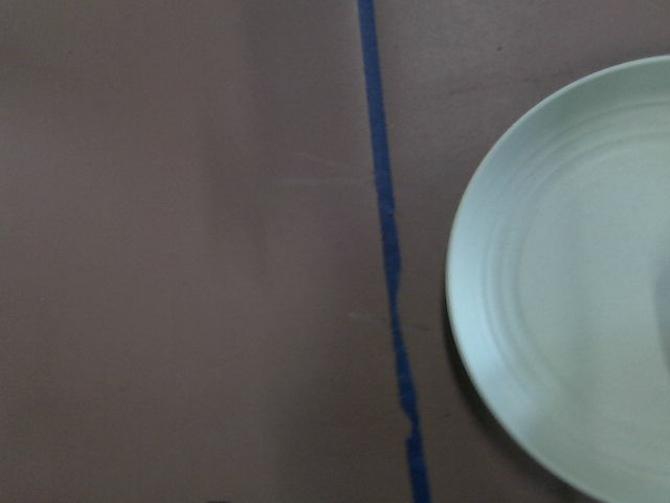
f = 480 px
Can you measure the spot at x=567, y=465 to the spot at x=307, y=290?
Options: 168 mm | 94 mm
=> 168 mm
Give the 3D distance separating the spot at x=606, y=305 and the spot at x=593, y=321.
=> 11 mm.
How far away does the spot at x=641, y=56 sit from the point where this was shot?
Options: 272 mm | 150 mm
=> 272 mm
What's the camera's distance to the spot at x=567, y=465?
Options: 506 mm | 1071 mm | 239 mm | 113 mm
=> 239 mm
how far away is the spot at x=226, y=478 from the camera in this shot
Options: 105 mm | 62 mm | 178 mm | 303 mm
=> 303 mm
